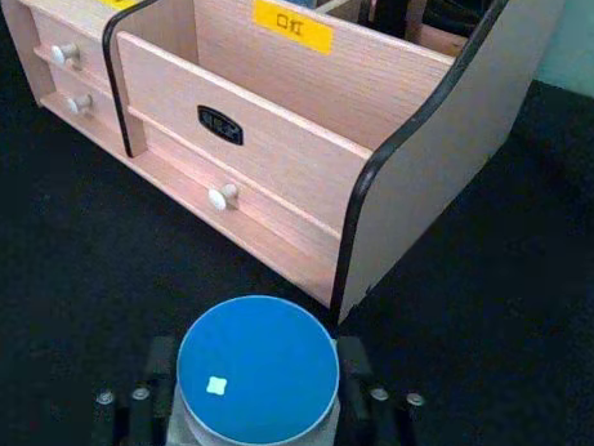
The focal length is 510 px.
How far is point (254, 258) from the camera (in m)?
0.271
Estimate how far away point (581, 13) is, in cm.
34.7
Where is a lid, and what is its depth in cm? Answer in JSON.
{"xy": [257, 356], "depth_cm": 14.8}
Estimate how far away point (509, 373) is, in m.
0.216
